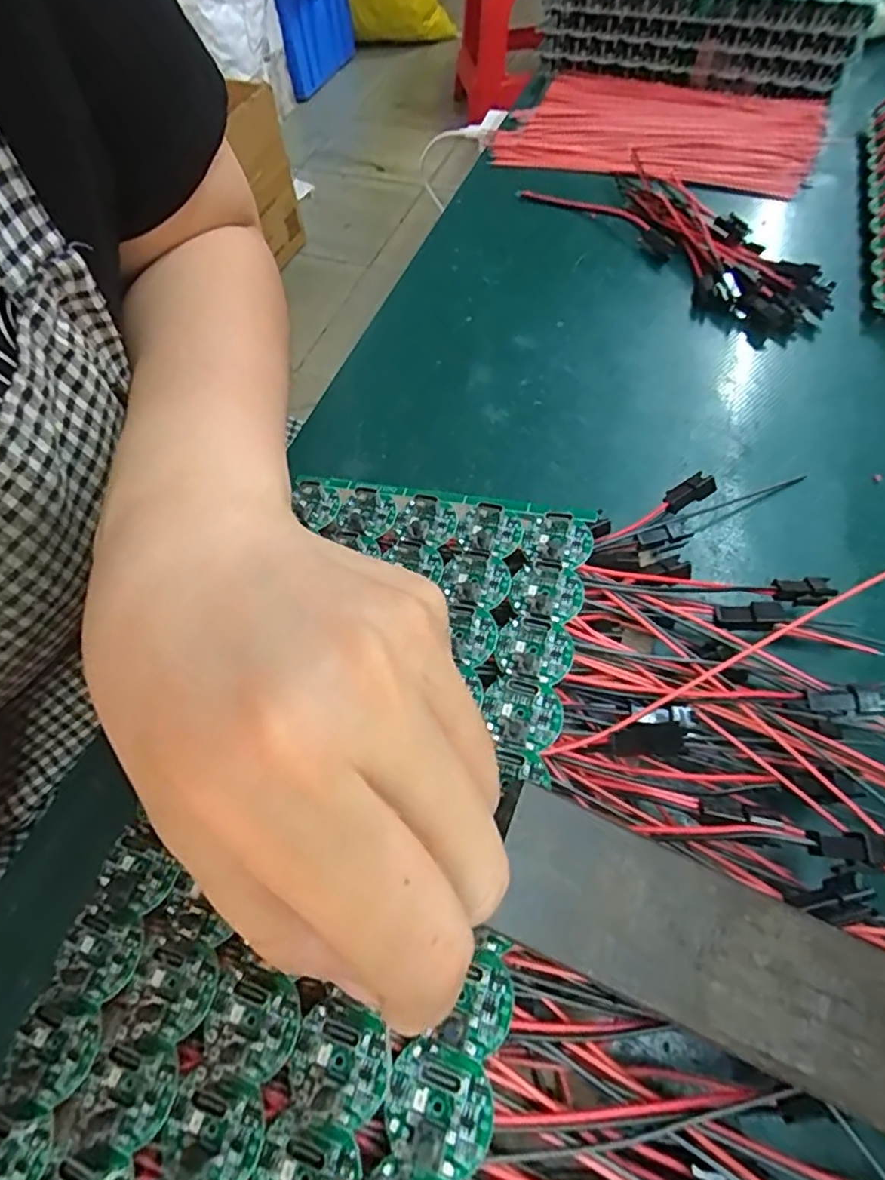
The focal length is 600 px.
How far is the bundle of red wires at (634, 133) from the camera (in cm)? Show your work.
Edge pixels: (497, 131), (812, 168)
True size ≈ 20.4 cm
Size in pixels = √((812 - 497)² + (168 - 131)²) = 317 px
Depth = focal length × true size / size in pixels = 600 × 20.4 / 317 = 38.6 cm
